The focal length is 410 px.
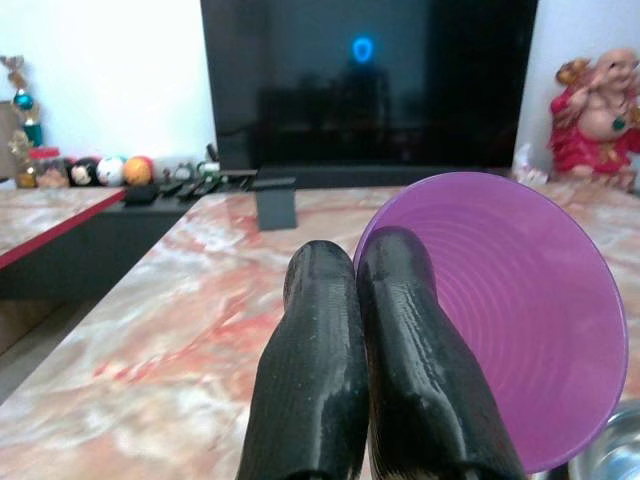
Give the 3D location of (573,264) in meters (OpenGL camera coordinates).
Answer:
(0.075, -0.008, -0.119)

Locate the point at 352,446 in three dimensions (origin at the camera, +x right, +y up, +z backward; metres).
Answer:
(0.005, -0.030, -0.058)

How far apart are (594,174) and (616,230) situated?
81.8 centimetres

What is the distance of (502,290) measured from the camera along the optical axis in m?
0.14

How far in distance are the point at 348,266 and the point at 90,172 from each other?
67.90 inches

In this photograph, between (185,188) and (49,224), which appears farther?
(185,188)

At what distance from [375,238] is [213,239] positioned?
56.0 cm

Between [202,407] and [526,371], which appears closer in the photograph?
[526,371]

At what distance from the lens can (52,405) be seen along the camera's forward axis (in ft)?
1.05

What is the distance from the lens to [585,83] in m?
1.25

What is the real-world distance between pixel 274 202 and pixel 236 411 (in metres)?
0.40

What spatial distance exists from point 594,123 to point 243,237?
3.941 feet

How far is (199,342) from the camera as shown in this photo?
0.39m

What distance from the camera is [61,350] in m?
0.39

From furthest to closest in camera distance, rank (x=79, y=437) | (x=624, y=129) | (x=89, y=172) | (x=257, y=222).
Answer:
1. (x=89, y=172)
2. (x=624, y=129)
3. (x=257, y=222)
4. (x=79, y=437)

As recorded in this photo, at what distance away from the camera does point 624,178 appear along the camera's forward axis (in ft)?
4.22

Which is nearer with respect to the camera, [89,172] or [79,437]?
[79,437]

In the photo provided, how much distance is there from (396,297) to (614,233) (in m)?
0.67

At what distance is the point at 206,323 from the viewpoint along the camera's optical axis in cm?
41.9

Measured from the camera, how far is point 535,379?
12.0 cm

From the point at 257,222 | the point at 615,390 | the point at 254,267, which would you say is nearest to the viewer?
the point at 615,390

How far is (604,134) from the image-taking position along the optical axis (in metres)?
1.25

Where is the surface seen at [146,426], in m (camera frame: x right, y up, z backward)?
(-0.128, -0.137, -0.297)
